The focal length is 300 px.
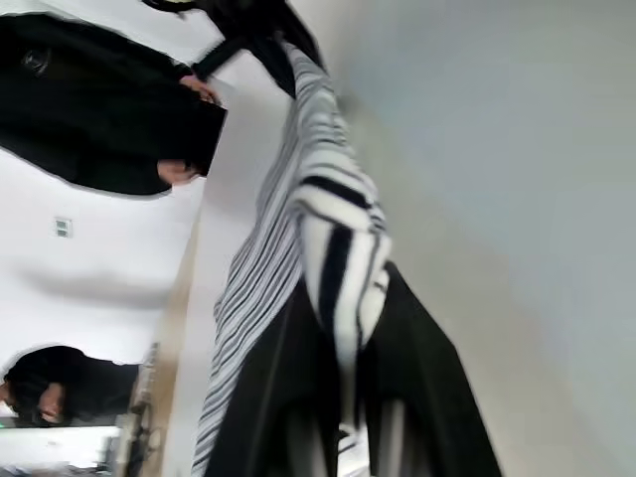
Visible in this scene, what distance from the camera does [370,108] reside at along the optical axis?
0.698ft

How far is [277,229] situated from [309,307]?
13.2 cm

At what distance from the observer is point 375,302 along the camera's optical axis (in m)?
0.063

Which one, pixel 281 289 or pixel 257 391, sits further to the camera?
pixel 281 289

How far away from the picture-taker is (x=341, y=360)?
2.45 inches

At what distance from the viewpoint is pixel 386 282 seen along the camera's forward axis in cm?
6.7

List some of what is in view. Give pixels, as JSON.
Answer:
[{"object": "T-shirt", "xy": [342, 288]}]

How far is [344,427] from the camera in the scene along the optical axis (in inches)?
2.65

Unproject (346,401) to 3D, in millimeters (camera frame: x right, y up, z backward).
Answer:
(3, -31, -64)

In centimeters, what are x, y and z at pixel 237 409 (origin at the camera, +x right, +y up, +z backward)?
(-1.7, -2.8, -5.4)

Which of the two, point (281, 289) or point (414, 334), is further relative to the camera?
point (281, 289)

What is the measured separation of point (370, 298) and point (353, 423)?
0.089ft

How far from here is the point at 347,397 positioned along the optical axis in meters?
0.064

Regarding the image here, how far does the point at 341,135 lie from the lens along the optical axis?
0.112 meters

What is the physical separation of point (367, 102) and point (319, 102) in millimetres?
101

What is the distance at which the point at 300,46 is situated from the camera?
0.199 metres

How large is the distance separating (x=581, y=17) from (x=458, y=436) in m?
0.165
